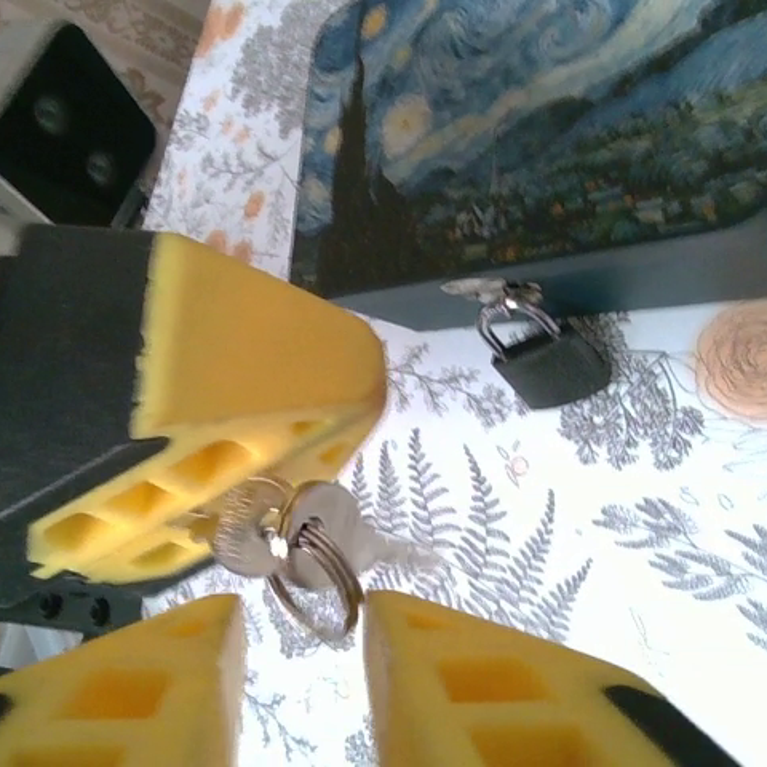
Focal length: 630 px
With the dark padlock as the reference, the key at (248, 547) lies to the left in the picture.
versus the dark padlock, the key in camera depth: closer
Vertical direction in the photo, the dark padlock to the key: down.
